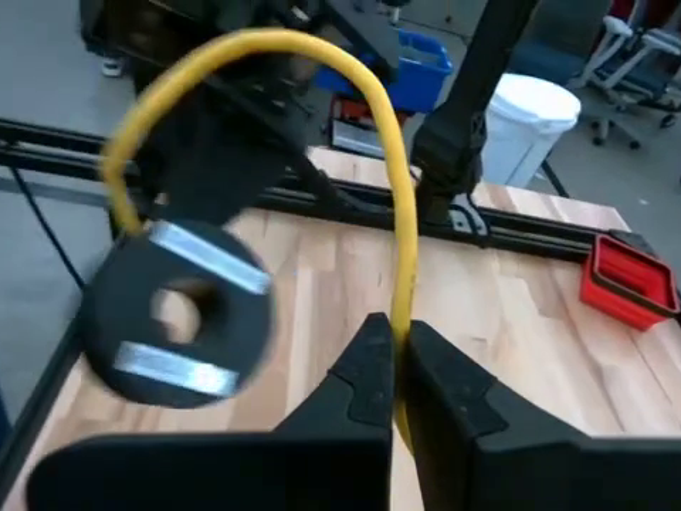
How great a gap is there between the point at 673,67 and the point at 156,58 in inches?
170.69

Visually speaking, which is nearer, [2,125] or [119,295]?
[119,295]

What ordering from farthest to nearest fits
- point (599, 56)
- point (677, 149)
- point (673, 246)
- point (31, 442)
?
point (677, 149) > point (599, 56) > point (673, 246) > point (31, 442)

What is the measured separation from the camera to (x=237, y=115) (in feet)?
0.66

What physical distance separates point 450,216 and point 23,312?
1212 mm

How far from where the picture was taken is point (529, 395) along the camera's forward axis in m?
0.48

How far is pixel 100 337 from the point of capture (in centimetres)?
14.8

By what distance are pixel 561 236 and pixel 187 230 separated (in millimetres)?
663

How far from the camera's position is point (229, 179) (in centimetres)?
20.7

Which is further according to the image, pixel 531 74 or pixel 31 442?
pixel 531 74

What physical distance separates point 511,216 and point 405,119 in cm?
148.6

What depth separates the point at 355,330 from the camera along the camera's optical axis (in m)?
0.49

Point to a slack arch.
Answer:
(256, 40)

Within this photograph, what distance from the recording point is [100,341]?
0.485ft

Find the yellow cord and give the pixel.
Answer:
(397, 341)

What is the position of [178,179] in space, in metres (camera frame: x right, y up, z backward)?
(-0.069, 0.032, -0.197)

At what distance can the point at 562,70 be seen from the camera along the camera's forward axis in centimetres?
247.7

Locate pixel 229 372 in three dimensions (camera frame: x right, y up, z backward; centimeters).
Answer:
(-4.2, -4.4, -17.3)

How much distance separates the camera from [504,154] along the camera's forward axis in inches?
68.52
